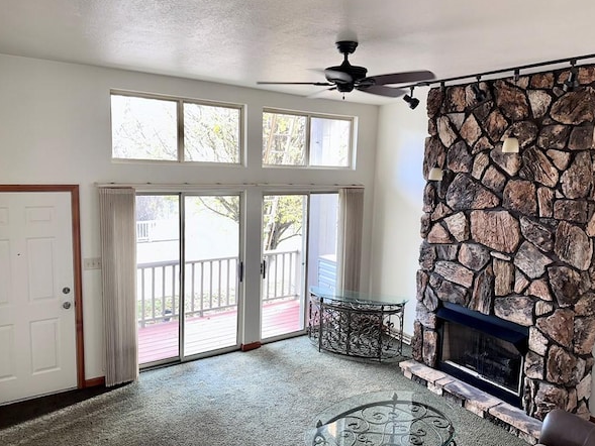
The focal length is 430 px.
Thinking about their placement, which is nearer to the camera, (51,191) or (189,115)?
(51,191)

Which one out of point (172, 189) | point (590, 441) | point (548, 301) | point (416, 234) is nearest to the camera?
point (590, 441)

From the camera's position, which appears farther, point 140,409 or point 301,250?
point 301,250

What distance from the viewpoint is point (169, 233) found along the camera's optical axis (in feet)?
15.5

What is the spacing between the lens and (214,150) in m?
4.87

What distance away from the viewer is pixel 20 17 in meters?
2.64

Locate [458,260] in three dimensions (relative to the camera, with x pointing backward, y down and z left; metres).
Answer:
(-4.49, 0.40, -1.68)

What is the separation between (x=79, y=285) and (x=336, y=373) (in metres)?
2.80

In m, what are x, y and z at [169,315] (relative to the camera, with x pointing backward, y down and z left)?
(-5.06, 1.08, 1.50)

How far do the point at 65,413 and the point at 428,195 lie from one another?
4163 mm

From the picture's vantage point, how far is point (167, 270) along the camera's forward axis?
489 cm

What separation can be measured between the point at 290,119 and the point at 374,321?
2.67 m

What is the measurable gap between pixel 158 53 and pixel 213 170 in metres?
1.56

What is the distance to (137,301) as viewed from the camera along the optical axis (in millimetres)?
4867

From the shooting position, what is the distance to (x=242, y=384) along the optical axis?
14.6 ft

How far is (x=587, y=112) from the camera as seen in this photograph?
11.2 feet

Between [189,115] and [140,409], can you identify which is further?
[189,115]

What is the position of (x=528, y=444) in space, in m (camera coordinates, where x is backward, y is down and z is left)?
(-3.59, 1.85, -1.93)

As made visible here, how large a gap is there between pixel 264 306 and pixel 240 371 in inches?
54.3

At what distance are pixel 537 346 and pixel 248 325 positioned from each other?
10.1ft

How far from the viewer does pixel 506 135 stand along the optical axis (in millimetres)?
3997

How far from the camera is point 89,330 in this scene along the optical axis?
4273mm

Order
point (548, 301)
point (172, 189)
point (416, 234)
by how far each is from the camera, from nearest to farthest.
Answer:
point (548, 301), point (172, 189), point (416, 234)
